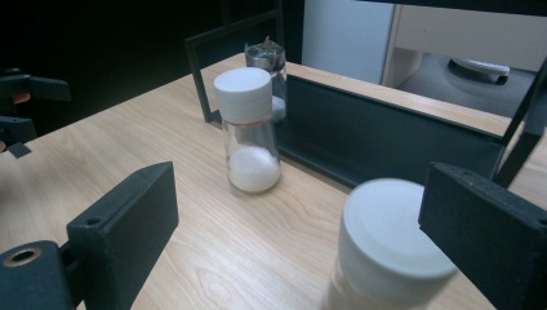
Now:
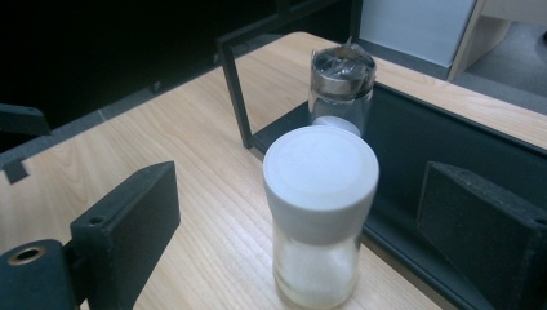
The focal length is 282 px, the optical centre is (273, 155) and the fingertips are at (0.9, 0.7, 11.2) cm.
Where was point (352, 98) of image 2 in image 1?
[271, 70]
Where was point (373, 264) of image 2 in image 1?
[293, 171]
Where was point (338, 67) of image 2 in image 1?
[262, 53]
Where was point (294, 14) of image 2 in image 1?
[235, 27]
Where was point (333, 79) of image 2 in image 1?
[258, 58]
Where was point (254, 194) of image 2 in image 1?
[215, 146]
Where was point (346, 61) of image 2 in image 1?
[267, 50]
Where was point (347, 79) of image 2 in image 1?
[267, 58]
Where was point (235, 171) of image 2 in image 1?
[200, 135]
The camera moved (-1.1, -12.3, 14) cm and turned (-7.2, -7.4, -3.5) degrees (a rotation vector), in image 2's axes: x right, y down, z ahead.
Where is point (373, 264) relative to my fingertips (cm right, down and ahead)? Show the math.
In image 1: (293, 171)
Lens distortion: small
Corrected for the turn = (293, 171) rotated by (7.2, 7.4, 3.5) degrees = (330, 138)
Shift in y = 138 − 264 = -126 px
Pixels from centre = 138 − 155 = -17 px
Depth = (focal length × move down − pixels from centre × move ahead) ÷ shift = (282 × (-12.3) − (-17) × 14) ÷ (-126) = (-3468.6 − (-238)) ÷ (-126) = -3230.6 ÷ (-126) = 25.6 cm
Right of the camera ≈ 9.2 cm
Down from the camera ≈ 10.0 cm
Offset = (right, down, depth) − fingertips = (9.2, 10.0, 25.6) − (0.9, 0.7, 11.2) = (8.3, 9.3, 14.4) cm
If I closed now, would that point be between the fingertips? no
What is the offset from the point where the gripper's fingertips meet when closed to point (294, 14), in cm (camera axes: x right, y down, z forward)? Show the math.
In image 1: (235, 27)
Lens distortion: small
Corrected for the turn = (235, 27) rotated by (7.2, 7.4, 3.5) degrees = (280, -19)
Shift in y = -19 − 14 = -33 px
Pixels from centre = -19 − 155 = -174 px
Depth = (focal length × move down − pixels from centre × move ahead) ÷ shift = (282 × (-12.3) − (-174) × 14) ÷ (-33) = (-3468.6 − (-2436)) ÷ (-33) = -1032.6 ÷ (-33) = 31.3 cm
Right of the camera = (x − centre x) × depth ÷ focal length = (294 − 273) × 31.3 ÷ 282 = 2.3 cm
Down from the camera = (y − centre y) × depth ÷ focal length = (14 − 155) × 31.3 ÷ 282 = -15.7 cm
Offset = (right, down, depth) − fingertips = (2.3, -15.7, 31.3) − (0.9, 0.7, 11.2) = (1.4, -16.4, 20.1) cm
If I closed now, would that point be between the fingertips? no
